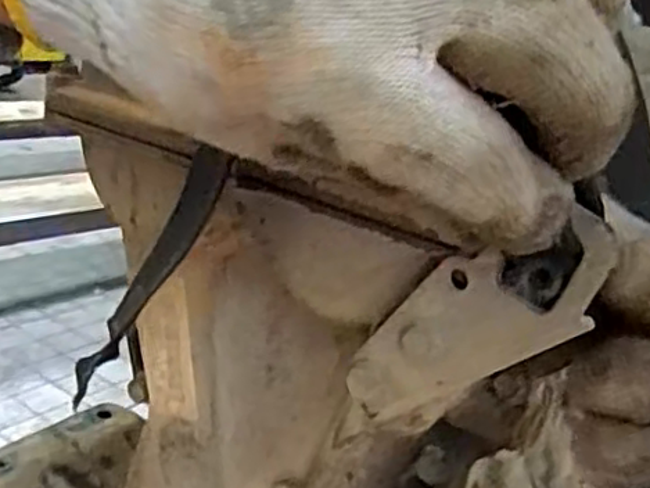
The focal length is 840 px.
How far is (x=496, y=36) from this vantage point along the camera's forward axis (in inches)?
6.67

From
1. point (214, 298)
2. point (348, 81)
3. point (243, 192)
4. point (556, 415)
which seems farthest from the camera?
point (556, 415)

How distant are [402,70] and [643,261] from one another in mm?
106

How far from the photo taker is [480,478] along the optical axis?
529 mm

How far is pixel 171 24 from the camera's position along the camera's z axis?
7.31 inches

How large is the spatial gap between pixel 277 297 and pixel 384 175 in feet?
0.62

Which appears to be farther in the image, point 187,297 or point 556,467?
point 556,467

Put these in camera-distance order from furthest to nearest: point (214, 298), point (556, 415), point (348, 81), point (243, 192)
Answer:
point (556, 415) → point (214, 298) → point (243, 192) → point (348, 81)

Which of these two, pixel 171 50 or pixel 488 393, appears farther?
pixel 488 393

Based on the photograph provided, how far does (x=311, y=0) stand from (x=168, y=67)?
0.04m

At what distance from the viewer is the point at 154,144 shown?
33.1 centimetres

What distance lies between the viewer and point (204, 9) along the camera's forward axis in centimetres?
18.0

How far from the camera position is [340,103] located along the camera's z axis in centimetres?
17.8

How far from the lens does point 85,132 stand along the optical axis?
0.35 metres

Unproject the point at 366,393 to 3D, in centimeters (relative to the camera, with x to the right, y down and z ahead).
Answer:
(1.4, 5.0, 28.0)

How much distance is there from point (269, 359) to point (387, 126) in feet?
0.71

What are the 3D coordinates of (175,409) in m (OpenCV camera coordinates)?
(-0.072, 0.080, 0.402)

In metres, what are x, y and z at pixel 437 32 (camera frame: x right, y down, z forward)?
(0.023, -0.044, 0.173)

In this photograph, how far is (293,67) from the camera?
17.5 centimetres

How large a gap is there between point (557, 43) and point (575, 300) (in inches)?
3.57

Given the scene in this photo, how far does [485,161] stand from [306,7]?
0.164ft

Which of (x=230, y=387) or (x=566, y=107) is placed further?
(x=230, y=387)

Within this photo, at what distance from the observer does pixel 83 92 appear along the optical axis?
35.1 centimetres
